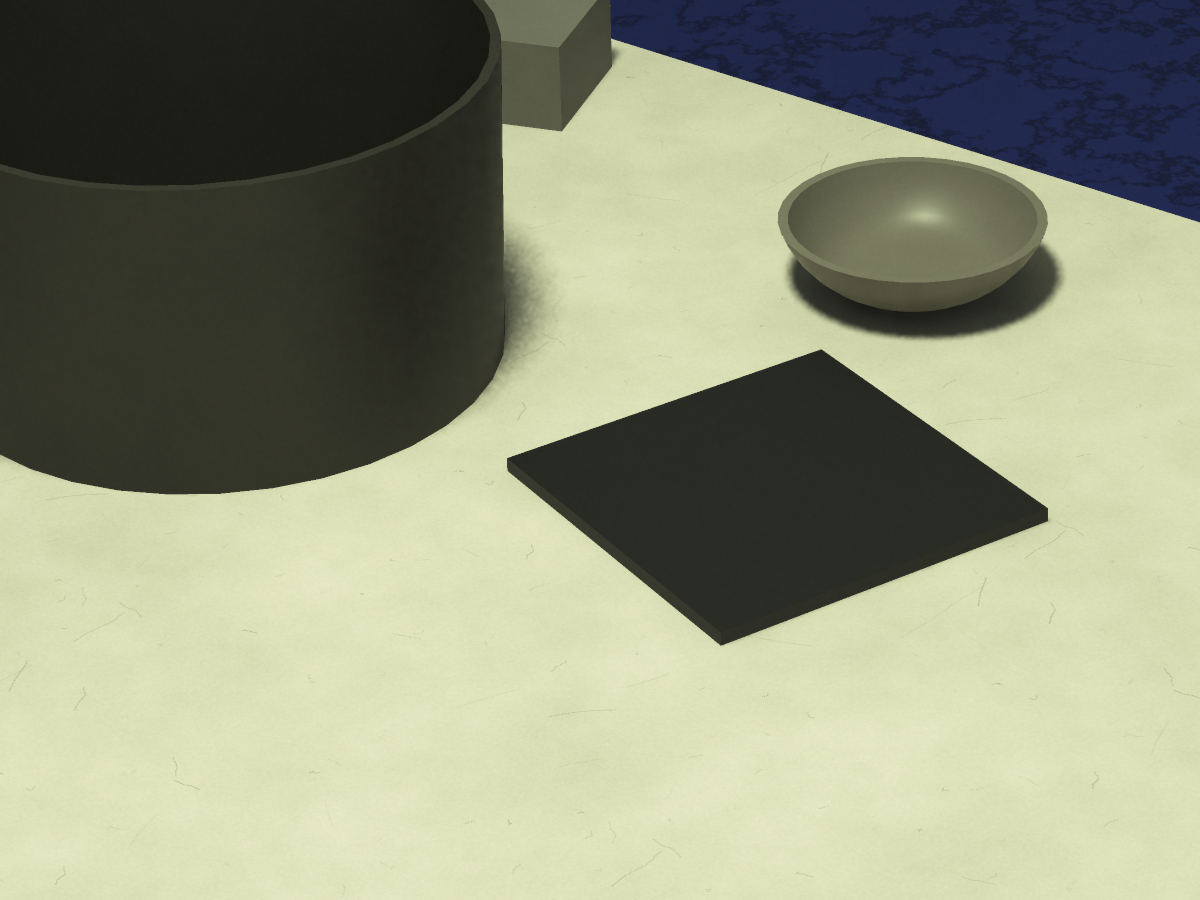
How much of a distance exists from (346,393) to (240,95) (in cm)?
15.8

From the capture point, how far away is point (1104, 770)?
999 mm

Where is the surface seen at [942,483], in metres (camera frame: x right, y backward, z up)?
(0.093, -1.108, -0.009)

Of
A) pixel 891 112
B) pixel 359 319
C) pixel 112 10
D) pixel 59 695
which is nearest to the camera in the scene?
pixel 59 695

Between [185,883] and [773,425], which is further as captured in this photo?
[773,425]

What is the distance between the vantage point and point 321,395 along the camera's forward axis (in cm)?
111.4

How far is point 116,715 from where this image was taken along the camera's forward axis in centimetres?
103.1

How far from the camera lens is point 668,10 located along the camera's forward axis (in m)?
3.403

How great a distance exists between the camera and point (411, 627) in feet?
3.484

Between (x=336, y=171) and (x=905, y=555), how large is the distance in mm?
181

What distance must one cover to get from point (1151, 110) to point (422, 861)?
7.622 ft

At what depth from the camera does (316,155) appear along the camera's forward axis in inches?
49.03

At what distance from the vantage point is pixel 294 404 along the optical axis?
3.648 ft

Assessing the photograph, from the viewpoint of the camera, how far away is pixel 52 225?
42.69 inches

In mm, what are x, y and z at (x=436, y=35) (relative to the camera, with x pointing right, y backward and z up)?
(-48, -1196, 121)

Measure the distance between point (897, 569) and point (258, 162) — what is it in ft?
0.920

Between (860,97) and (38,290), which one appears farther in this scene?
(860,97)
